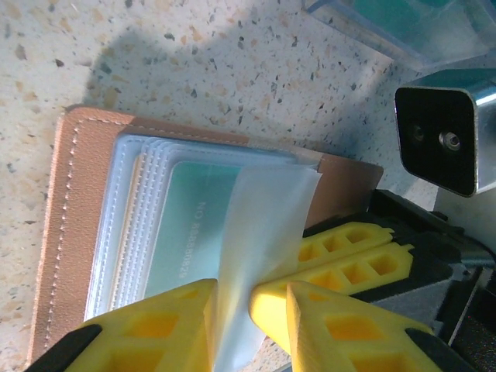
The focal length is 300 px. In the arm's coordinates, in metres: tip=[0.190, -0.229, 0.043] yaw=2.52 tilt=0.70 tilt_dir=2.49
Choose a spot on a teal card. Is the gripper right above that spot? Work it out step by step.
Teal card: pixel (194, 225)
Going straight down, the gripper lands at: (221, 267)
Gap right in the picture ≈ -0.004 m
Gap up in the picture ≈ 0.016 m
Picture right, in the arm's axes = (cos(yaw), sin(yaw)) = (cos(2.52), sin(2.52)) = (-0.813, 0.582)
Picture up, in the arm's axes = (-sin(yaw), cos(yaw)) = (-0.582, -0.813)
Move = gap right · picture right + gap up · picture up = -0.004 · (-0.813, 0.582) + 0.016 · (-0.582, -0.813) = (-0.006, -0.015) m
New position = tip + move = (0.190, -0.229) + (-0.006, -0.015) = (0.184, -0.244) m
Length of the move = √((-0.006)² + (-0.015)²) = 0.016 m
Lined up (within 0.02 m)? 0.016 < 0.02, so yes
